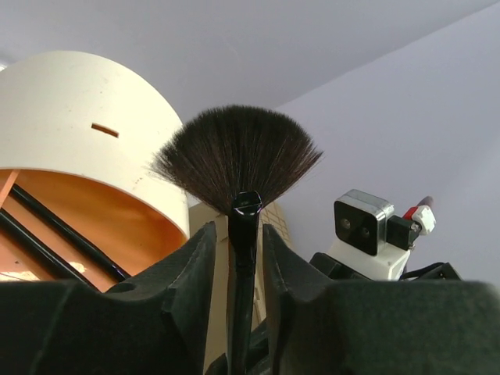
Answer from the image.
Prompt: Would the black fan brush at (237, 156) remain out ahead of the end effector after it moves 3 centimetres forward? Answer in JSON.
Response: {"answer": false}

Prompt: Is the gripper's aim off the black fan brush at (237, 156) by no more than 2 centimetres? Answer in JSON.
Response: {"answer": false}

